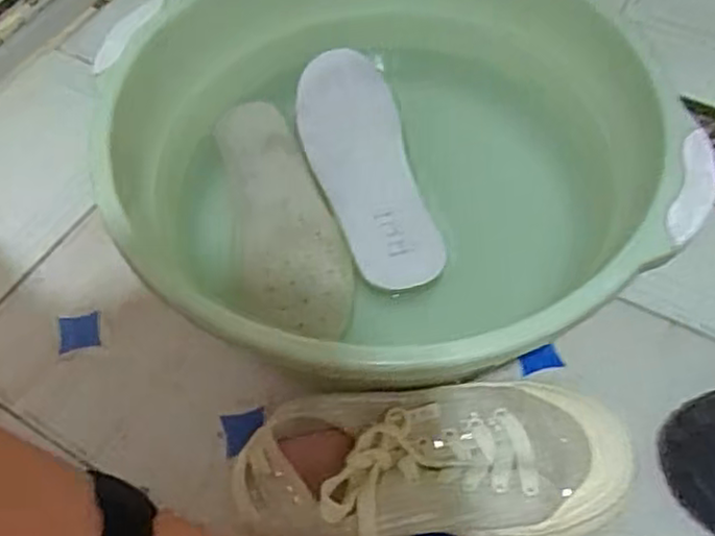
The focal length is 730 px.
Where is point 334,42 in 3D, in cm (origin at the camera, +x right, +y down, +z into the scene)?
(-1.9, -18.6, 59.1)

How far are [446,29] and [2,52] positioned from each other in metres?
0.420

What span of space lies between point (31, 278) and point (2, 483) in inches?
14.58

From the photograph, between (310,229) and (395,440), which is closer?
(395,440)

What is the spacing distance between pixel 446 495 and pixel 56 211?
0.416m

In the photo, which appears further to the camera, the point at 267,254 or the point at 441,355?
the point at 267,254

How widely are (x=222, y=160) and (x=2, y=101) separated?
26.0 cm

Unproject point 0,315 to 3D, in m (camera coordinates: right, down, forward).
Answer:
(-0.275, 0.036, 0.553)

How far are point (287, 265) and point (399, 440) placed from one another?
0.454 feet

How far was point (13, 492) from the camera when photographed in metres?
0.237

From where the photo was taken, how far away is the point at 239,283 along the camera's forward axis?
0.488 meters

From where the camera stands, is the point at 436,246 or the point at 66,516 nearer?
the point at 66,516

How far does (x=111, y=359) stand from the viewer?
1.738 ft

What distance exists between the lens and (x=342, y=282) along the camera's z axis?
50.0 cm

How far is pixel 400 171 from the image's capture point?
526 mm

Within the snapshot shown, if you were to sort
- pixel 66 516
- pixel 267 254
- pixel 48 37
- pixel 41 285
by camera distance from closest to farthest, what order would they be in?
1. pixel 66 516
2. pixel 267 254
3. pixel 41 285
4. pixel 48 37

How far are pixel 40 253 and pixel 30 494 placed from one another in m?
0.391

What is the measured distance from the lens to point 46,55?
2.284 ft

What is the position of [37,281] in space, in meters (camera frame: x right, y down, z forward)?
(-0.255, 0.010, 0.571)

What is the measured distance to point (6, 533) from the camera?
0.760ft

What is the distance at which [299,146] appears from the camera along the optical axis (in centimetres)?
55.5

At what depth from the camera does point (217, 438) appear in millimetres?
505

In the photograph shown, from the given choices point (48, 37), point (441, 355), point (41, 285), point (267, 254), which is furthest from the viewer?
point (48, 37)
